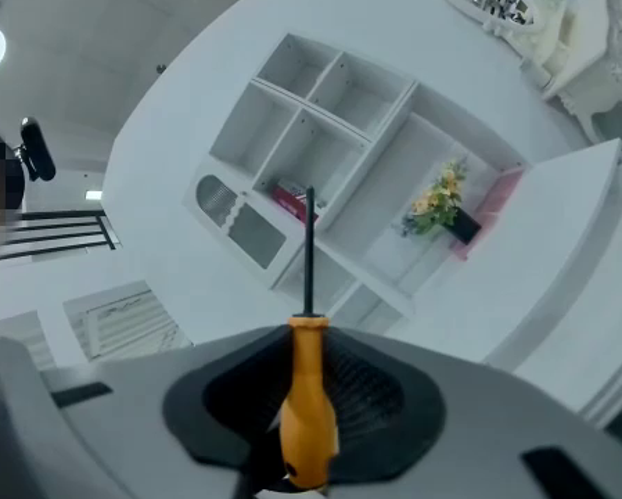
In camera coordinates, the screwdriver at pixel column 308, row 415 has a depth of 11.2 cm.
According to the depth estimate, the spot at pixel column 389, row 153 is 85.2 cm from the camera.
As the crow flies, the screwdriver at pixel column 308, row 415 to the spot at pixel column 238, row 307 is 130.8 cm.
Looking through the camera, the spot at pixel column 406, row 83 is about 58.7 cm away.
